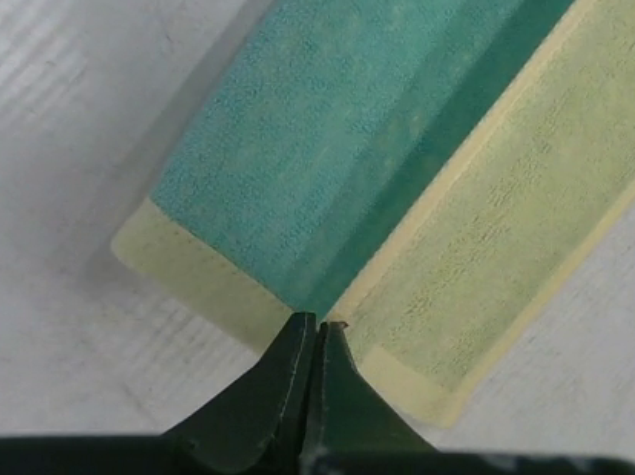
Range to the towel located at (x=462, y=150)? Answer in centimeters. 19.2
What's the z-distance of the spot at (x=474, y=48) from the camera? Answer in centimeters. 18.3
Is it the spot at (x=66, y=2) or the spot at (x=141, y=287) that's closer to the camera? spot at (x=66, y=2)
is the camera less than 31 cm away from the spot at (x=148, y=305)
Answer yes or no. yes
How do the spot at (x=0, y=32) and the spot at (x=49, y=419) compare, which is closer to the camera? spot at (x=0, y=32)
how far the spot at (x=148, y=305) from the spot at (x=0, y=32)
Answer in centimeters. 8.1
Under 30 cm from the camera, the spot at (x=253, y=153)? Answer yes or no. yes
What's the spatial distance between the spot at (x=141, y=287) and the towel located at (x=462, y=150)? Answer in centimeters. 10.7
